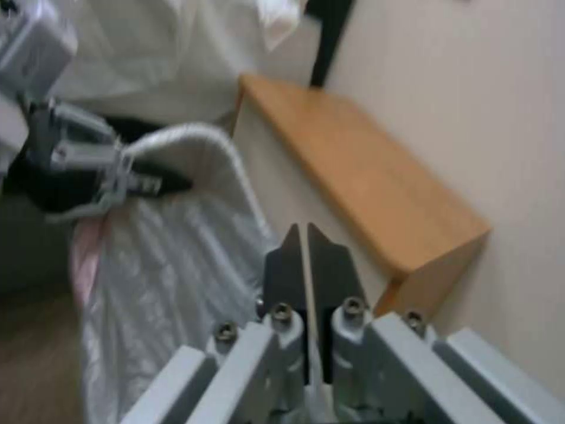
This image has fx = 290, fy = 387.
(1) How far away from the viewer does point (395, 86) sit in cm?
Solution: about 64.7 centimetres
(2) How far away from the viewer does point (104, 104) sit in cm?
Solution: about 43.0 centimetres
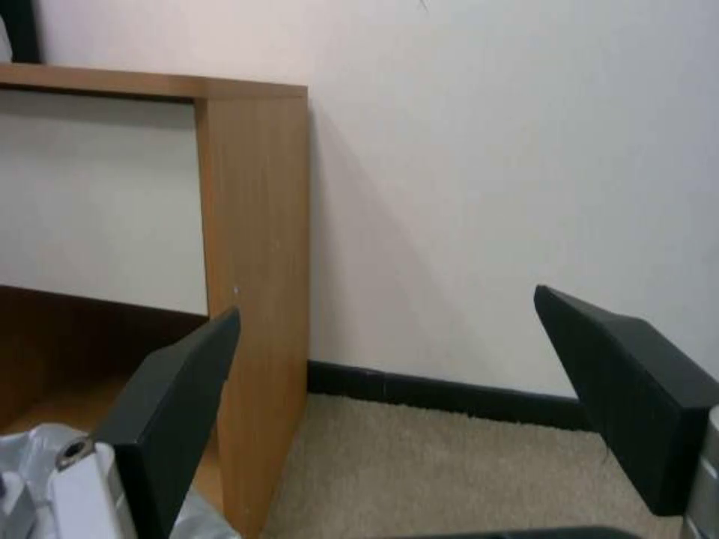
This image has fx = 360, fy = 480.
(3) How far away from the viewer does point (220, 491) sit in cm?
Solution: about 47.3 centimetres
(4) How far away from the viewer does point (243, 141) sit in cm?
Solution: about 37.2 centimetres
